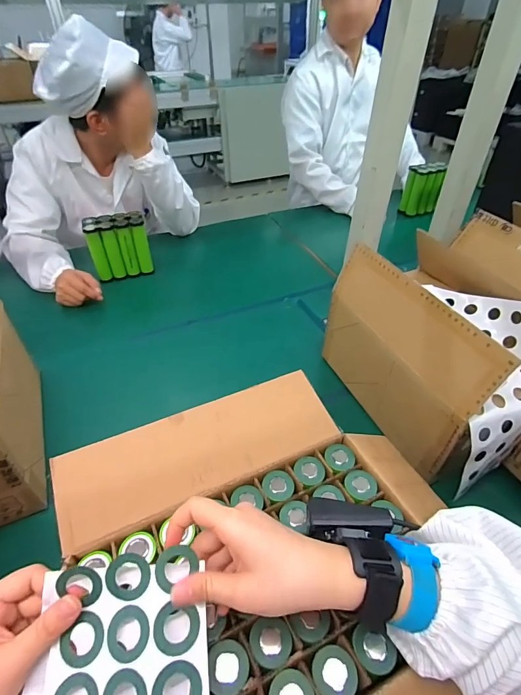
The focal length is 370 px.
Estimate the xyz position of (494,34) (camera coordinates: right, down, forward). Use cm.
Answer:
(33.8, -45.3, 53.1)

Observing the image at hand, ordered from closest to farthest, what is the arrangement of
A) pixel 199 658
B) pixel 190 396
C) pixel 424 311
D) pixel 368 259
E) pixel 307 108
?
pixel 199 658 < pixel 424 311 < pixel 368 259 < pixel 190 396 < pixel 307 108

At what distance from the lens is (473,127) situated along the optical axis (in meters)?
0.606

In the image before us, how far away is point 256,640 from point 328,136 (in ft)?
4.496

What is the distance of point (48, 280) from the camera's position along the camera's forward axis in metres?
0.849

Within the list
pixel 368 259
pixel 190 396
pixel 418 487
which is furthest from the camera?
pixel 190 396

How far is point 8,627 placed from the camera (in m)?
0.256

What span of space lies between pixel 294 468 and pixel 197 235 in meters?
0.905

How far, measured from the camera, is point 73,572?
0.854 ft

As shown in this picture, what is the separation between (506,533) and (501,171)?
94.9 cm

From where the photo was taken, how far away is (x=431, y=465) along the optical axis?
509 mm

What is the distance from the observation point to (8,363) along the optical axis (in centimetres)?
51.7

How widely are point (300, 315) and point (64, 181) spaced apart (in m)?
0.745

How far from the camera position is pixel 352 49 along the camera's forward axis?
1115 millimetres

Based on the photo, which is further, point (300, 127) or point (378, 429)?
point (300, 127)

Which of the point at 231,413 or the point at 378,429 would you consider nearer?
the point at 231,413

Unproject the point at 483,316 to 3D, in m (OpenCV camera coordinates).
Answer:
(0.326, -0.046, 0.538)

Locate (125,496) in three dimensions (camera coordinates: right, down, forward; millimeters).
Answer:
(-131, 145, 357)

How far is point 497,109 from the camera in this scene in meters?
0.584

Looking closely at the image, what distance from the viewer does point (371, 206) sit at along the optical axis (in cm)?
59.5

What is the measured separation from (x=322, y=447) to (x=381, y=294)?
249mm

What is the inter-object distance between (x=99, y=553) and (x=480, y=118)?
79.6 cm

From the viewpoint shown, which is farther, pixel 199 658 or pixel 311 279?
pixel 311 279
